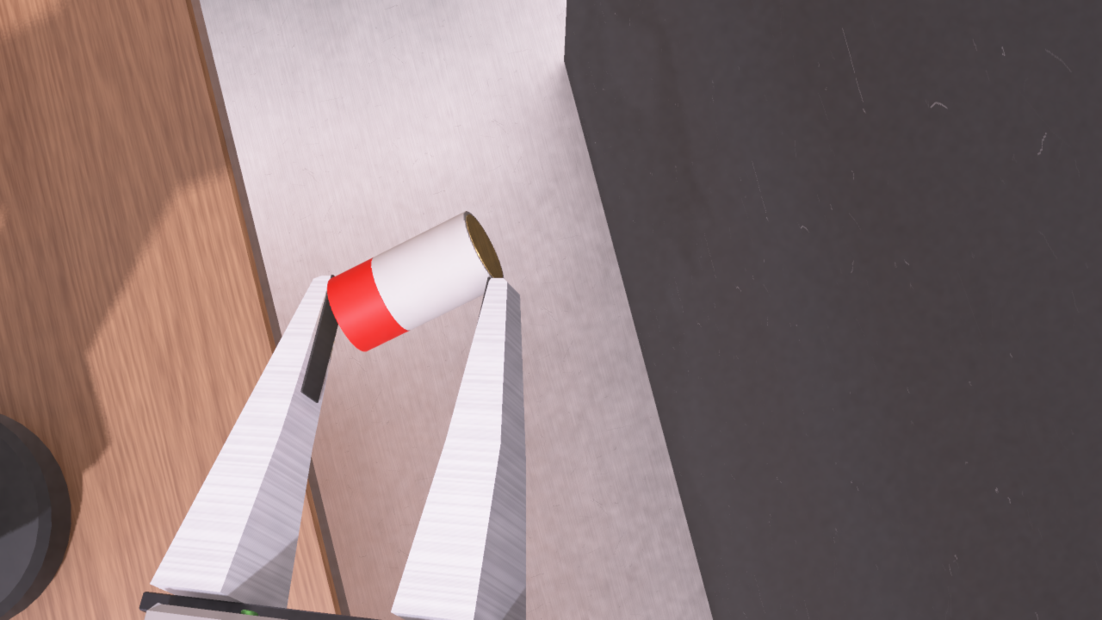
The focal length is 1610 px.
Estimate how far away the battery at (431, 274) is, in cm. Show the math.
True span ≈ 5.4 cm
Edges: (338, 321), (492, 244)
Apparent span = √((492 - 338)² + (321 - 244)²) = 172 px
Distance = focal length · true span / apparent span = 1610 · 5.4 / 172 = 50.5 cm
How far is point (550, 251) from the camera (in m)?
1.64
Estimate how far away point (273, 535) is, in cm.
49.0
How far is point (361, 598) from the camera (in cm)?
160.9
